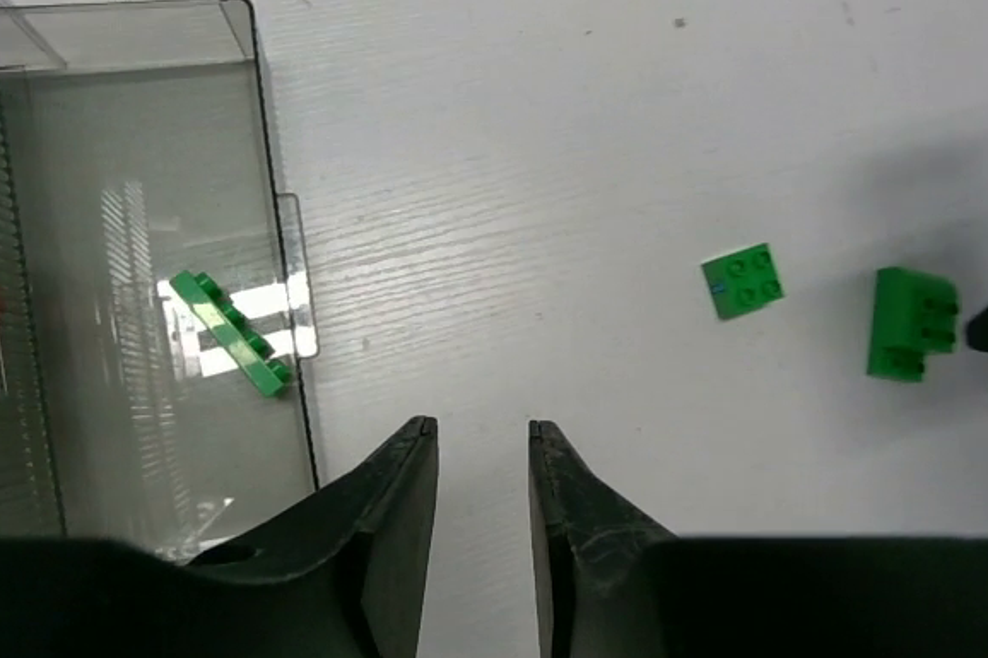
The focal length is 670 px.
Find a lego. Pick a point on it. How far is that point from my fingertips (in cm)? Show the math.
Where the fingertips would meet: at (480, 434), depth ≈ 14.9 cm
Lego: at (250, 351), depth ≈ 30.7 cm
Ahead = object depth − fingertip depth = 30.7 − 14.9 = 15.8 cm
Right of the fingertips ≈ -11.1 cm
Down from the fingertips ≈ -2.0 cm
Total distance = √(ahead² + right² + down²) = √(15.8² + (-11.1)² + (-2.0)²) = 19.4 cm
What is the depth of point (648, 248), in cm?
36.7
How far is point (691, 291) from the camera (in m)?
0.371
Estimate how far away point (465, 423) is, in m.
0.342
